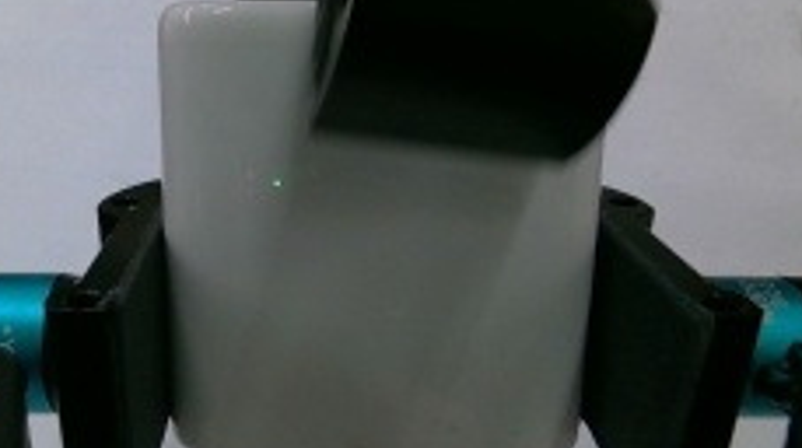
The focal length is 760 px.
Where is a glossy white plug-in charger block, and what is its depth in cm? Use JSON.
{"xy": [383, 257], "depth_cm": 8.4}
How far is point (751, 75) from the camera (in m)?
0.346
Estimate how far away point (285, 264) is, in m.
0.085
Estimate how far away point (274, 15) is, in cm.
7.9
